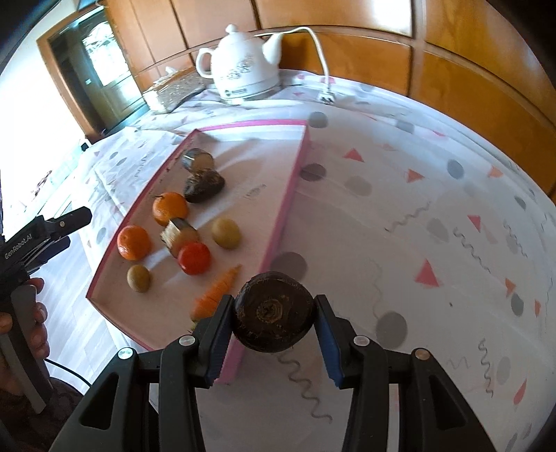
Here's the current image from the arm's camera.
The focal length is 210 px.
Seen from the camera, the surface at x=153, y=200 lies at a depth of 25.9 cm.
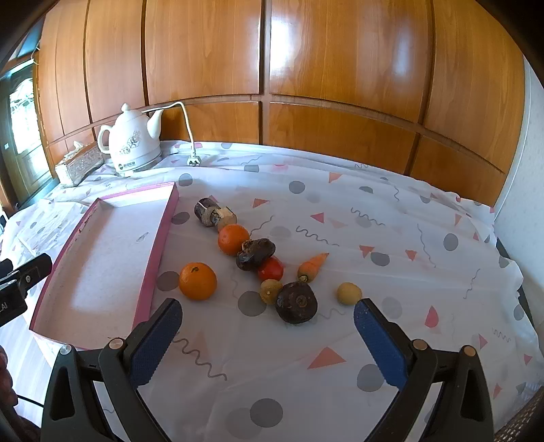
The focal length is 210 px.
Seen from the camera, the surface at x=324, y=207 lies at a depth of 36.2 cm.
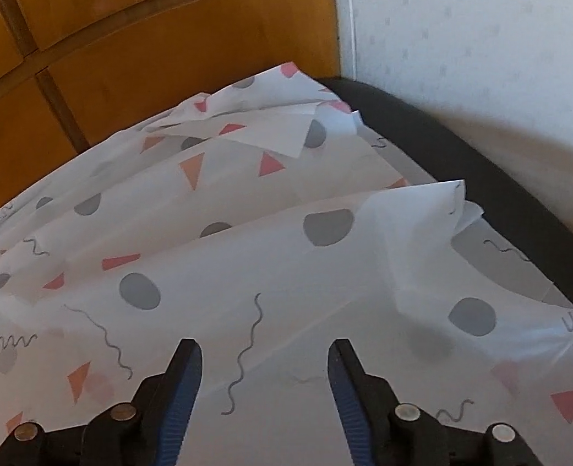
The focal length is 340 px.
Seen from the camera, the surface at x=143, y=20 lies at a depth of 30.6 cm.
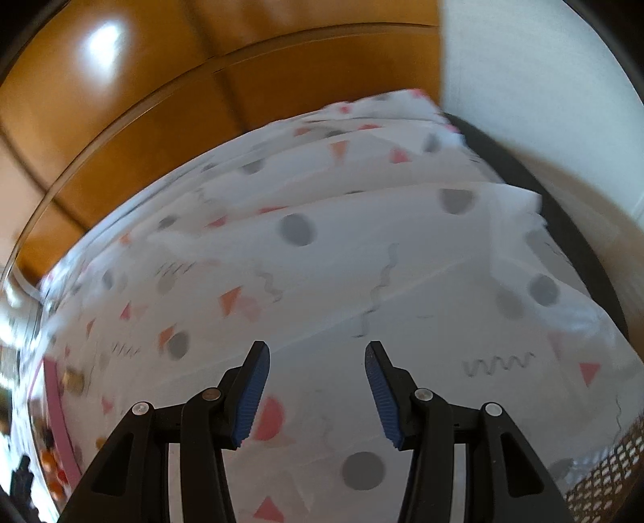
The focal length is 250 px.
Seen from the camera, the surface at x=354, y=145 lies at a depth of 26.6 cm.
